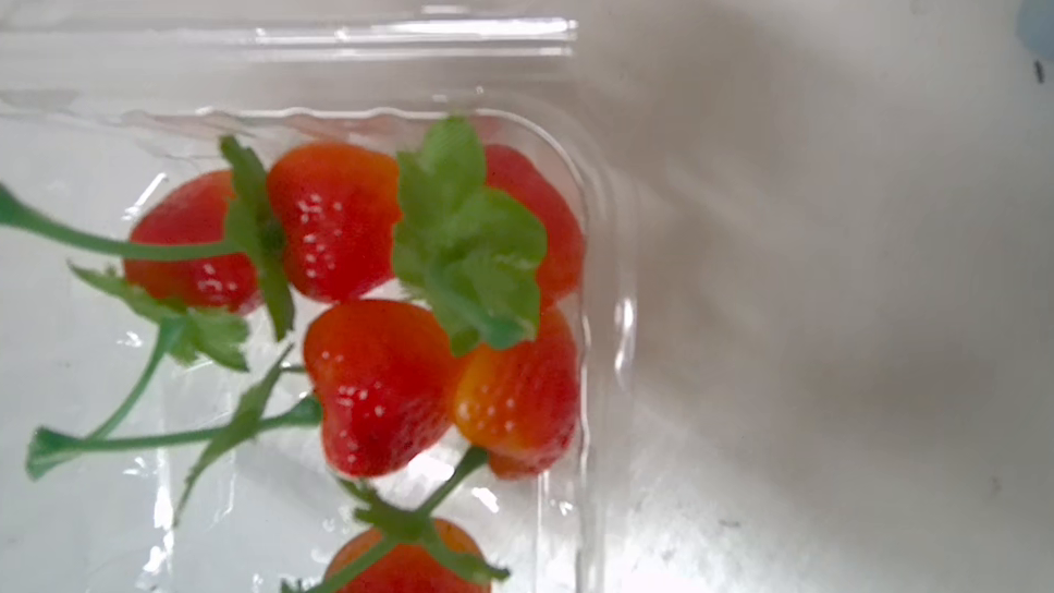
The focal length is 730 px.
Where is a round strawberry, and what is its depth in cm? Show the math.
Position in the image: (521, 387)
Edges: (497, 349), (558, 460)
Apparent size = √((558 − 497)² + (460 − 349)²) = 127 px
Physical size ≈ 2.0 cm
Distance = focal length × physical size ÷ apparent size = 730 × 2.0 ÷ 127 = 11.5 cm
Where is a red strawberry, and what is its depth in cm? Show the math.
Position in the image: (382, 365)
Edges: (318, 398), (457, 367)
Apparent size = √((457 − 318)² + (398 − 367)²) = 142 px
Physical size ≈ 2.3 cm
Distance = focal length × physical size ÷ apparent size = 730 × 2.3 ÷ 142 = 11.8 cm
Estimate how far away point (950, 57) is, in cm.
13.0
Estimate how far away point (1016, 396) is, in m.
0.133
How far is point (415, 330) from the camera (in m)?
0.121
